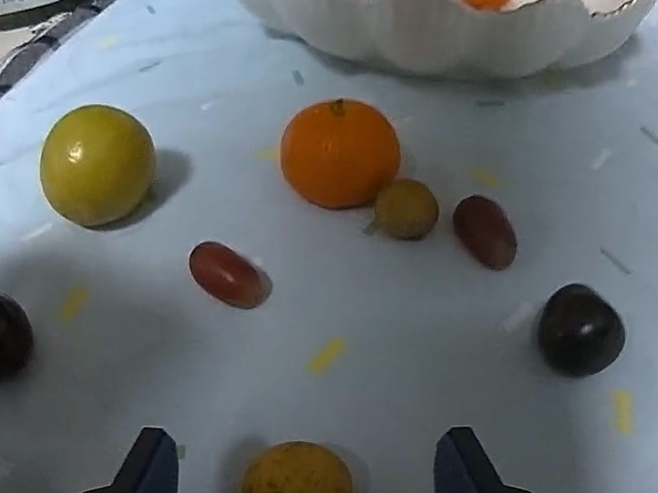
If a cloth is pulled across the picture starting from the right edge, which gets covered first: the small yellow fruit seen at (97, 159) or the small orange fruit seen at (341, 146)? The small orange fruit.
If I put my fingers on the right side of the small orange fruit seen at (341, 146), from the camera's view, are they between the small orange fruit seen at (341, 146) and the small yellow fruit seen at (97, 159)? No.
